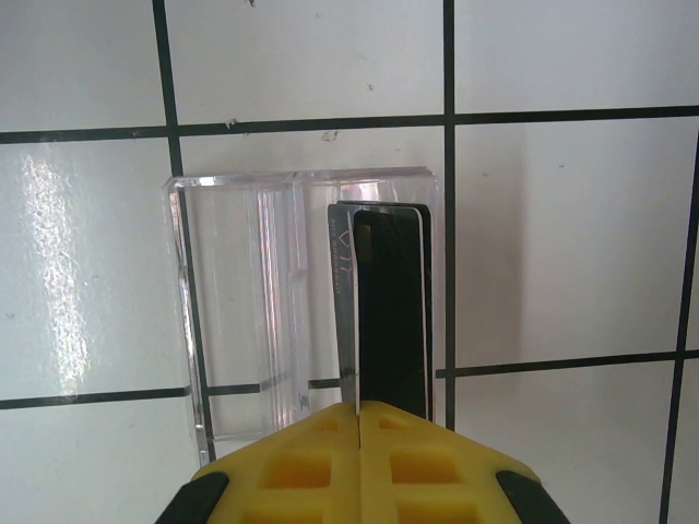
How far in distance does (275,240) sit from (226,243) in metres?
0.018

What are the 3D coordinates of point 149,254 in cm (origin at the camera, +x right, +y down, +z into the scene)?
(-7.4, -0.4, 16.0)

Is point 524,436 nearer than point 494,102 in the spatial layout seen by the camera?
No

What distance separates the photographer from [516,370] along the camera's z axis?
0.585 feet

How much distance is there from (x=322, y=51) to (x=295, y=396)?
0.428 feet

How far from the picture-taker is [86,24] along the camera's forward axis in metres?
0.144

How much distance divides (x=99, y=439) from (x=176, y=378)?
0.136 feet

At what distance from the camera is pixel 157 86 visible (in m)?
0.149

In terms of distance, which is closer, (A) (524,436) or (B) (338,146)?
(B) (338,146)

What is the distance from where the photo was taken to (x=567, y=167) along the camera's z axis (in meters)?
0.164

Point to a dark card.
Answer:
(391, 306)

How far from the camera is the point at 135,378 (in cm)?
16.8

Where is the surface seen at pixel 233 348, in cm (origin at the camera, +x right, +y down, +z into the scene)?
(-4.5, 3.2, 16.8)

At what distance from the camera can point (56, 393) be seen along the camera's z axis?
16.7cm

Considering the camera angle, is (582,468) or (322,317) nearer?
(322,317)

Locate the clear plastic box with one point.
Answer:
[294, 177]

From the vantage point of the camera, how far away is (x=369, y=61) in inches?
6.00

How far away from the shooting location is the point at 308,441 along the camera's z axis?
7.2 centimetres

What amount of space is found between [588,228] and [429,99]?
0.264 feet
